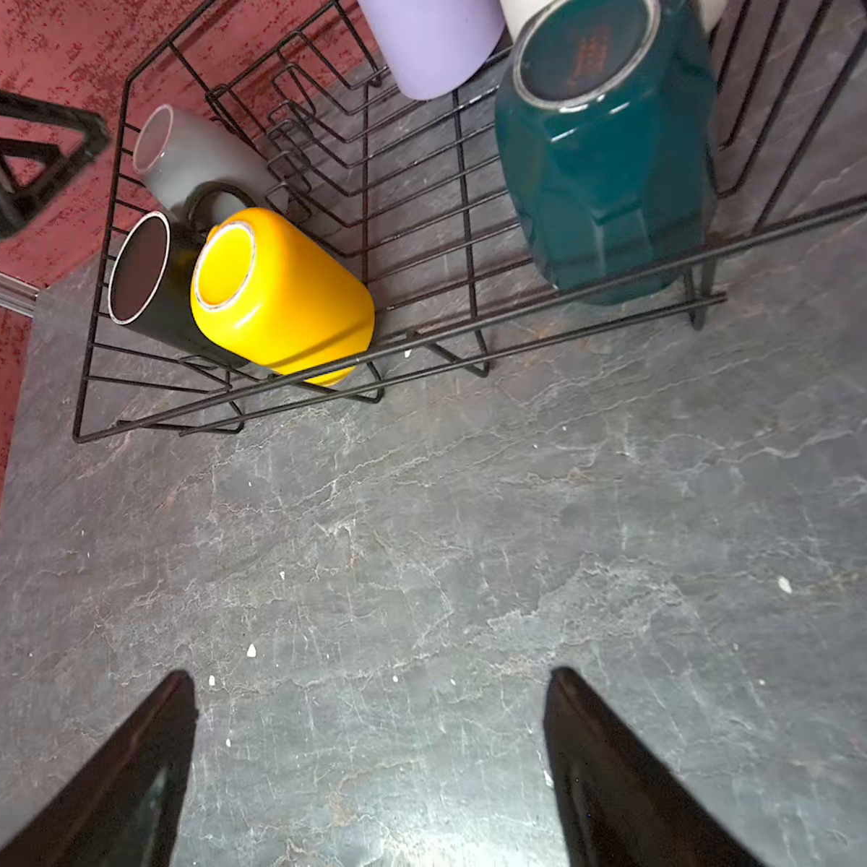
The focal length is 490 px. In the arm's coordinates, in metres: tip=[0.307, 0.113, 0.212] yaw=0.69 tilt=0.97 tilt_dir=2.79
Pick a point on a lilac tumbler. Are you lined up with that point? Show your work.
Lilac tumbler: at (436, 37)
Going straight down, the gripper lands at: (588, 633)
Error right in the image ~ -0.028 m
Error up in the image ~ 0.337 m
Image right, in the arm's axes = (cos(yaw), sin(yaw)) = (cos(0.69), sin(0.69)) = (0.771, 0.637)
Image up, in the arm's axes = (-sin(yaw), cos(yaw)) = (-0.637, 0.771)
Move = error right * image right + error up * image up = -0.028 * (0.771, 0.637) + 0.337 * (-0.637, 0.771) = (-0.236, 0.242) m
New position = tip + move = (0.307, 0.113) + (-0.236, 0.242) = (0.071, 0.355) m
Distance to move = sqrt((-0.236)**2 + 0.242**2) = 0.338 m
Lined up (within 0.02 m)? 0.338 >= 0.02, so no
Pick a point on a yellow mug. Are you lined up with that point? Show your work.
Yellow mug: at (281, 305)
Going straight down, the gripper lands at: (588, 633)
Error right in the image ~ -0.115 m
Error up in the image ~ 0.164 m
Image right, in the arm's axes = (cos(yaw), sin(yaw)) = (cos(0.69), sin(0.69)) = (0.771, 0.637)
Image up, in the arm's axes = (-sin(yaw), cos(yaw)) = (-0.637, 0.771)
Move = error right * image right + error up * image up = -0.115 * (0.771, 0.637) + 0.164 * (-0.637, 0.771) = (-0.193, 0.053) m
New position = tip + move = (0.307, 0.113) + (-0.193, 0.053) = (0.114, 0.166) m
Distance to move = sqrt((-0.193)**2 + 0.053**2) = 0.200 m
Lined up (within 0.02 m)? 0.200 >= 0.02, so no
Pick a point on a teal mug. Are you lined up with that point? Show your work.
Teal mug: at (609, 88)
Going straight down, the gripper lands at: (588, 633)
Error right in the image ~ 0.060 m
Error up in the image ~ 0.165 m
Image right, in the arm's axes = (cos(yaw), sin(yaw)) = (cos(0.69), sin(0.69)) = (0.771, 0.637)
Image up, in the arm's axes = (-sin(yaw), cos(yaw)) = (-0.637, 0.771)
Move = error right * image right + error up * image up = 0.060 * (0.771, 0.637) + 0.165 * (-0.637, 0.771) = (-0.059, 0.165) m
New position = tip + move = (0.307, 0.113) + (-0.059, 0.165) = (0.248, 0.278) m
Distance to move = sqrt((-0.059)**2 + 0.165**2) = 0.175 m
Lined up (within 0.02 m)? 0.175 >= 0.02, so no
